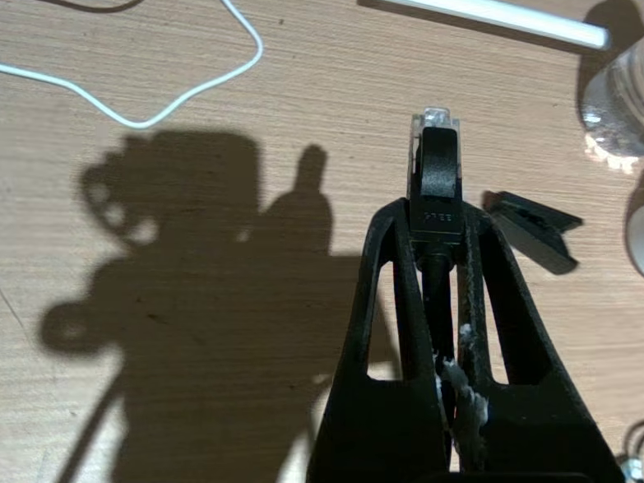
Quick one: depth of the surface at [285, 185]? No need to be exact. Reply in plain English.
Relative to the camera, the surface at [285, 185] sits at a depth of 12 inches.

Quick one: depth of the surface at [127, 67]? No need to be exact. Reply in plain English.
Relative to the camera, the surface at [127, 67] sits at a depth of 11 inches.

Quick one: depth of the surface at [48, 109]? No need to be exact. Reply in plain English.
Relative to the camera, the surface at [48, 109] sits at a depth of 11 inches.

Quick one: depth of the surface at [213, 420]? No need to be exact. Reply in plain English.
Relative to the camera, the surface at [213, 420] sits at a depth of 10 inches.

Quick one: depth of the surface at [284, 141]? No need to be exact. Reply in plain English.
Relative to the camera, the surface at [284, 141] sits at a depth of 12 inches.

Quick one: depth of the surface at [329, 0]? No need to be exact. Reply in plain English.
Relative to the camera, the surface at [329, 0] sits at a depth of 13 inches.

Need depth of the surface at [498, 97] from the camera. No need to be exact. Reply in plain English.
The surface at [498, 97] is at a depth of 13 inches.

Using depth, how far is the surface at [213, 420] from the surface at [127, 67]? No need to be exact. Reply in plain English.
The distance of the surface at [213, 420] from the surface at [127, 67] is about 7 inches.

